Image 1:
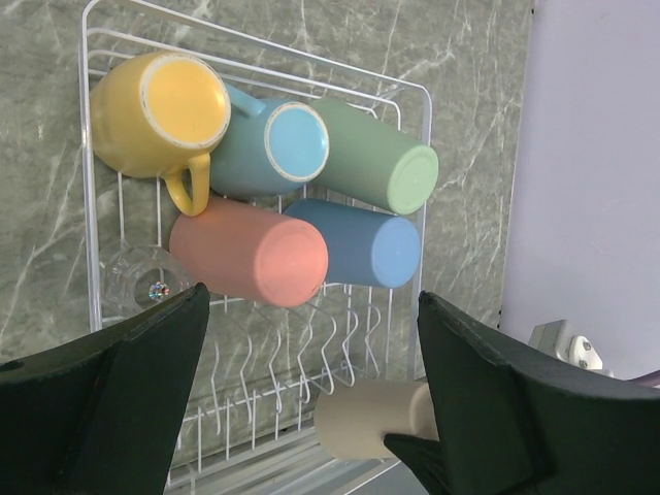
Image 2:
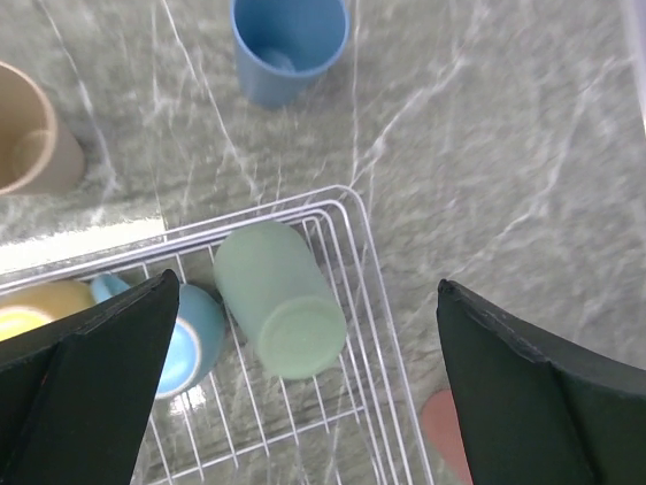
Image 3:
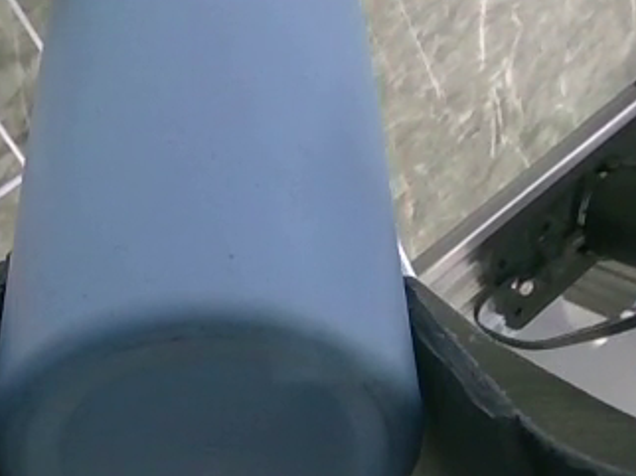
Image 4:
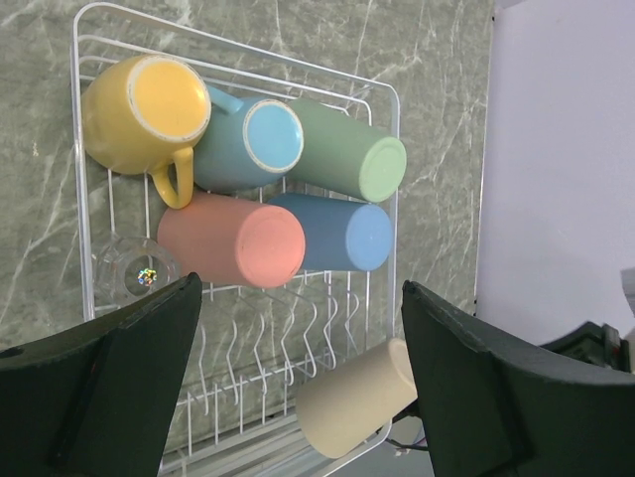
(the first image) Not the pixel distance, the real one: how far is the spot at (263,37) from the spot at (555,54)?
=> 0.656 m
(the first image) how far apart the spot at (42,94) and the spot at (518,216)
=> 0.821 m
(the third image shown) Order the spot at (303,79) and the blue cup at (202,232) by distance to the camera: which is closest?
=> the blue cup at (202,232)
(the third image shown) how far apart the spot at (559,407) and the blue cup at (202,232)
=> 0.046 m
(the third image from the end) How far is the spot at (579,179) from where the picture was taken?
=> 0.539 m
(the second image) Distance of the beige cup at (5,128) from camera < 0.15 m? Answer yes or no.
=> no
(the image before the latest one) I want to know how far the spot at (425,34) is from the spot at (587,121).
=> 0.151 m
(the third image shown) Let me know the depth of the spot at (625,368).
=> 0.614 m
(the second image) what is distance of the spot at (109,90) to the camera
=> 0.410 m
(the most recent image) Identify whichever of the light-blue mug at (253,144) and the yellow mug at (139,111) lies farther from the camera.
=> the light-blue mug
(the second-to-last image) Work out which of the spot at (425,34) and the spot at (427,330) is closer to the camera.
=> the spot at (427,330)
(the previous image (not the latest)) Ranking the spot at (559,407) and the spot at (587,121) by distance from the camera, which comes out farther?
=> the spot at (587,121)
